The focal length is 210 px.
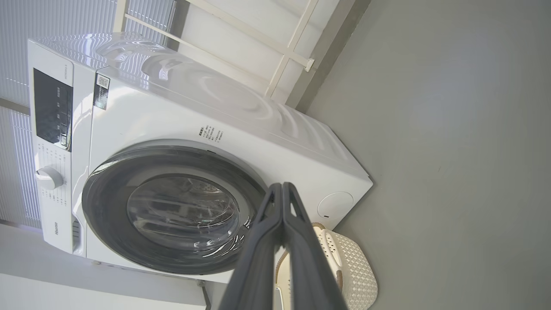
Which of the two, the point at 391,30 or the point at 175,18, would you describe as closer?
the point at 391,30

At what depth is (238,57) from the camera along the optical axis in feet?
3.61

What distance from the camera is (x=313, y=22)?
3.636 ft

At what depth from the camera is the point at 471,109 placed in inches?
16.53

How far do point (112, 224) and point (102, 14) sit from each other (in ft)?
3.22

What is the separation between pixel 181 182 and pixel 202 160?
14.1cm

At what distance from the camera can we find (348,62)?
3.147 ft

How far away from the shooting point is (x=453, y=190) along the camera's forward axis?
405mm

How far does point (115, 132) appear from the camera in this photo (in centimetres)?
41.0

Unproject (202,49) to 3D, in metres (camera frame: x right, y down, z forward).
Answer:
(-0.357, -0.523, 1.045)

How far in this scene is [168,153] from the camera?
40.3 cm

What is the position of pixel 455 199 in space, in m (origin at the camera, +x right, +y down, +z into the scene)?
(0.347, 0.086, 0.398)

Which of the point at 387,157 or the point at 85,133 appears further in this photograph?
the point at 387,157

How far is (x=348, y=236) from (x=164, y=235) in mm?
530

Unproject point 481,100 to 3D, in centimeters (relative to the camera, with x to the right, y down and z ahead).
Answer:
(41.2, -10.9, 40.5)

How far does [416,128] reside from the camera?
528 mm

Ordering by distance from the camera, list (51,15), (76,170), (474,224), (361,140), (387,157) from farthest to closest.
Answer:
(51,15), (361,140), (387,157), (76,170), (474,224)

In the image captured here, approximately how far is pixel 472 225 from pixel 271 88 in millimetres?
1019

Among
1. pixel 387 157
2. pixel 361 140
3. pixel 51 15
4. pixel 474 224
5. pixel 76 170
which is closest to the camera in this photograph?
pixel 474 224

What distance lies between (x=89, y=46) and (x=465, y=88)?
0.78 m

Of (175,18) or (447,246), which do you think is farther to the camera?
(175,18)

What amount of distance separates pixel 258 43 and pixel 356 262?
105.7 centimetres

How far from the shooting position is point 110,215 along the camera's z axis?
1.630 feet
